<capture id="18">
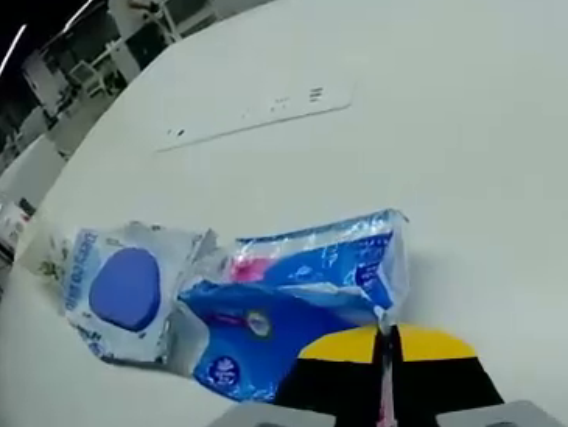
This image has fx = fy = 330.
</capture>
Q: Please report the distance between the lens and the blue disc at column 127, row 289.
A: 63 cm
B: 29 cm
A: B
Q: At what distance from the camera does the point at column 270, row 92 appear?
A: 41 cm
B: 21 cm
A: A
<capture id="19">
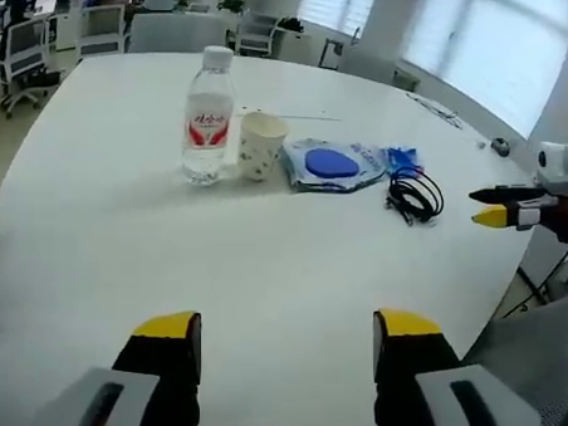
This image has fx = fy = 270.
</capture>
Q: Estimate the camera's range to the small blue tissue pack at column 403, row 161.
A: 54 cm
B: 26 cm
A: A
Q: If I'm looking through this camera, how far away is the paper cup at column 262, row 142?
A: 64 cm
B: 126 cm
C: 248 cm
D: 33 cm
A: D
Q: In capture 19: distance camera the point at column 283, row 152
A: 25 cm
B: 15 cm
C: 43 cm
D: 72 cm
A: C
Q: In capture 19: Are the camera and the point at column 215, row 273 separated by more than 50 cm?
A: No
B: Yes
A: A
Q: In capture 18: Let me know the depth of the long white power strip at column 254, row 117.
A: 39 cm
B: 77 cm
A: A
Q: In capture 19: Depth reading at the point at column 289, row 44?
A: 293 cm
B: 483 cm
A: A
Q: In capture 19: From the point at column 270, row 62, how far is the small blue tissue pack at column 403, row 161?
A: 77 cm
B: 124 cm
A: A
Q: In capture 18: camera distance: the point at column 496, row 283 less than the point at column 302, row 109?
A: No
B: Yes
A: B
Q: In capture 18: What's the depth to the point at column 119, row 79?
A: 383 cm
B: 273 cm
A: A
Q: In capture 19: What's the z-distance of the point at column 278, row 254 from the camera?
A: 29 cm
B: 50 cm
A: A
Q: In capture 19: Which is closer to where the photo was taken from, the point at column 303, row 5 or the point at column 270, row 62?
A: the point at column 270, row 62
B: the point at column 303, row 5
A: A
